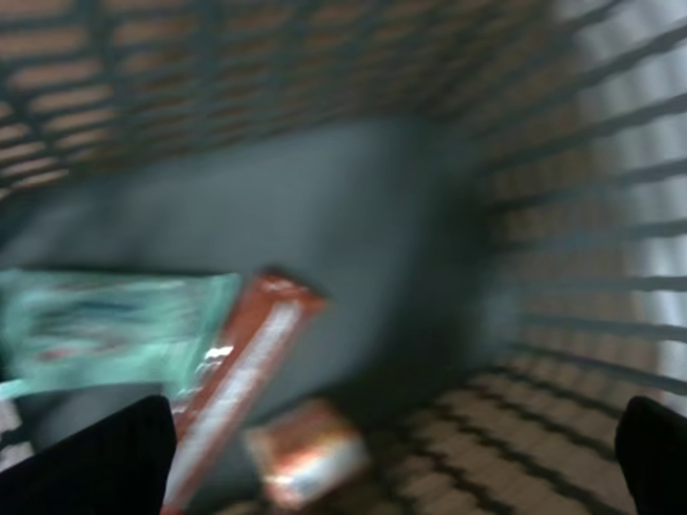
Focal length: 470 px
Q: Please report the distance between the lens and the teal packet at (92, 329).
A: 11.8 inches
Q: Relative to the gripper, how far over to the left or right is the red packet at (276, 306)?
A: left: 3.4 inches
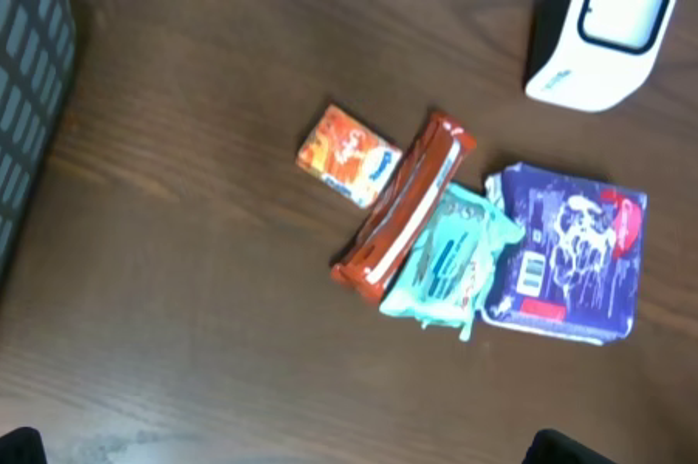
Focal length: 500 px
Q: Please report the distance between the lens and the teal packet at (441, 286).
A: 16.1 inches
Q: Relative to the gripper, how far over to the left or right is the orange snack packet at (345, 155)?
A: right: 2.1 inches
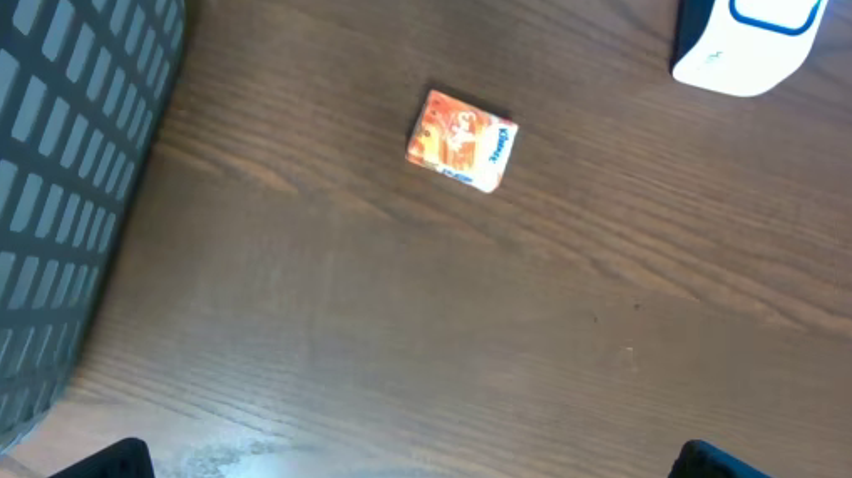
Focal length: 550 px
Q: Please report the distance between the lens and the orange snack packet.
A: 16.4 inches
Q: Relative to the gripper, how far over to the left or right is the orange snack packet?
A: right: 1.6 inches
